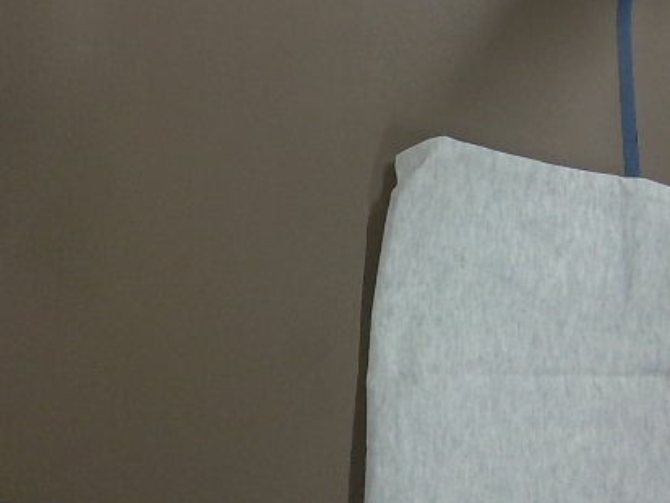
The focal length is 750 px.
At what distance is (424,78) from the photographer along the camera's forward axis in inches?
16.32

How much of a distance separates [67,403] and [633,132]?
340 mm

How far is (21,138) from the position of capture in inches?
13.30

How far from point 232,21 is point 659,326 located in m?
0.273

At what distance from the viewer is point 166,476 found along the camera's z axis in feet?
1.039

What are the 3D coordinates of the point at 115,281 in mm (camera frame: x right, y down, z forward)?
(-98, 14, 333)

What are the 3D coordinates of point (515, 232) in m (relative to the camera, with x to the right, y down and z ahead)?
(0.092, -0.010, 0.397)

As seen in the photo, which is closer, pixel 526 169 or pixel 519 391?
pixel 519 391

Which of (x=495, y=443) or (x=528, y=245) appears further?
(x=528, y=245)

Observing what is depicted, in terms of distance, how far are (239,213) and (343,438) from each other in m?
0.114

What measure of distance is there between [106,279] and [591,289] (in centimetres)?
24.4

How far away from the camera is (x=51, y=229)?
330 mm

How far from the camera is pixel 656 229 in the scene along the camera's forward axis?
0.417 meters

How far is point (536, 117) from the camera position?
16.92 inches

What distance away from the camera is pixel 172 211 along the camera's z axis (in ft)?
1.148

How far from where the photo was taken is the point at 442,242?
0.383 m

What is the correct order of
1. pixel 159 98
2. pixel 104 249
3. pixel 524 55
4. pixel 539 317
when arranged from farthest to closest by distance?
pixel 524 55 → pixel 539 317 → pixel 159 98 → pixel 104 249

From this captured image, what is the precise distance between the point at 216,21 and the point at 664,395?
297 mm

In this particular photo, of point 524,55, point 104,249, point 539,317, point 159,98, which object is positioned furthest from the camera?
point 524,55

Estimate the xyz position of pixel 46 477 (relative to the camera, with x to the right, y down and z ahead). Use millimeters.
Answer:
(-117, 92, 303)

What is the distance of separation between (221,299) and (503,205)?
156 mm

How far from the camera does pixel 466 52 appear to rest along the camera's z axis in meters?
0.428
